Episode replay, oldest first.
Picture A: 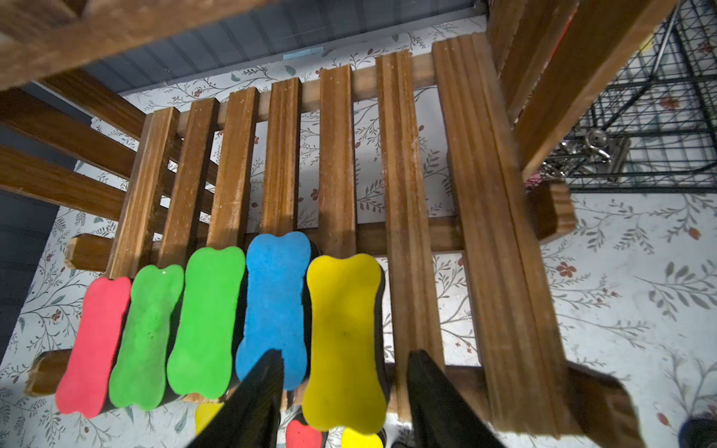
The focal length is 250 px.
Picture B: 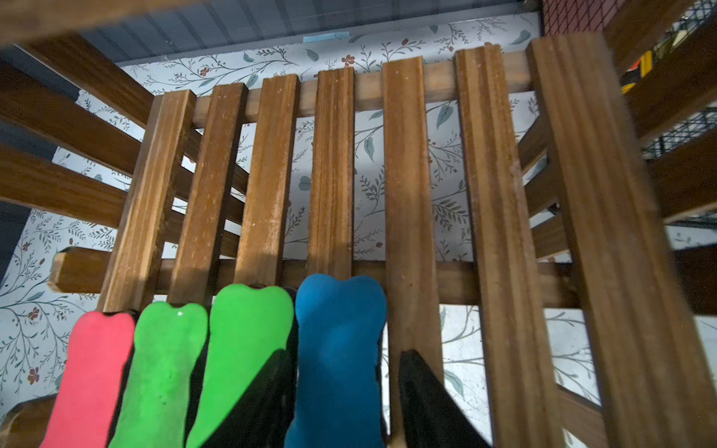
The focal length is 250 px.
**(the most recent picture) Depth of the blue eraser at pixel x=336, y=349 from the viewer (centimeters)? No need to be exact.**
It's roughly 10 cm from the lens.

